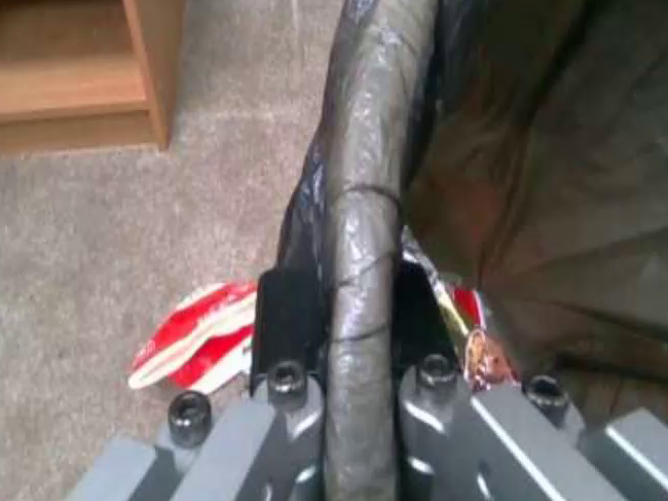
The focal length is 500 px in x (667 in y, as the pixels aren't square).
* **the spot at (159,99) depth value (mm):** 665
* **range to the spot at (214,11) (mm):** 851
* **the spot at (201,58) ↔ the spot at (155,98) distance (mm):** 166
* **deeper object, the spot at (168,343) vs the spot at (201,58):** spot at (201,58)
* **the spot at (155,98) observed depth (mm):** 650
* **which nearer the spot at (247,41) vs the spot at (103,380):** spot at (103,380)
